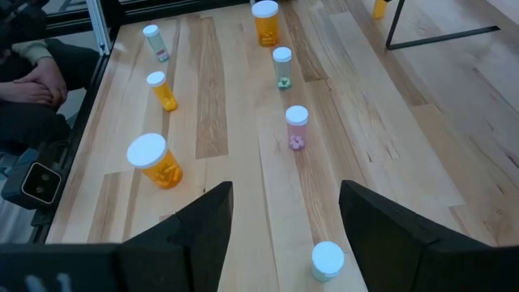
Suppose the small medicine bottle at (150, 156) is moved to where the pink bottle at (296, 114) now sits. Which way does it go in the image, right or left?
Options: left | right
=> right
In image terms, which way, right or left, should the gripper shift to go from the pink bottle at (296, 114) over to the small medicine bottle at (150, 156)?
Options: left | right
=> left
